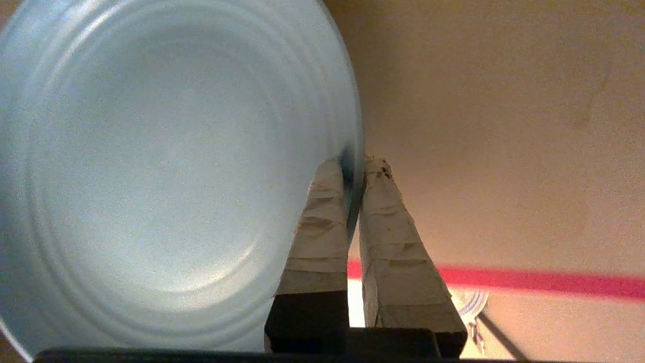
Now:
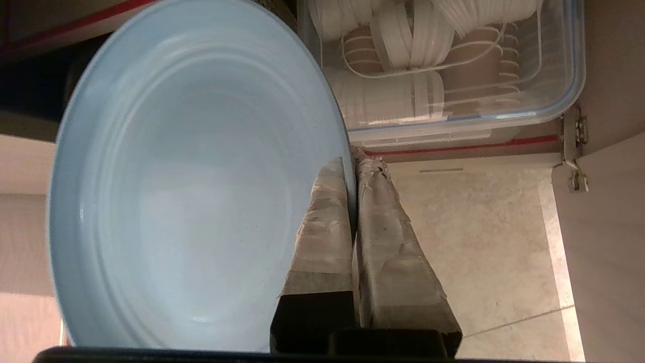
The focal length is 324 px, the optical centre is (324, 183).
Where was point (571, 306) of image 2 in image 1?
out of view
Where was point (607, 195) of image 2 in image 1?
out of view
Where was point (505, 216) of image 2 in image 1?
hidden
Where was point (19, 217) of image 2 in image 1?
out of view
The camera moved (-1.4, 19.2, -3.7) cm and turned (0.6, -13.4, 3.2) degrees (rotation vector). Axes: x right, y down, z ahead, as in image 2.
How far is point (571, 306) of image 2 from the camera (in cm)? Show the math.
Same point in image 1: out of view, so can't triangulate
Depth ≈ 52.5 cm
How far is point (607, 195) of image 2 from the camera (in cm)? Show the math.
Same point in image 1: out of view, so can't triangulate
Depth ≈ 32.8 cm
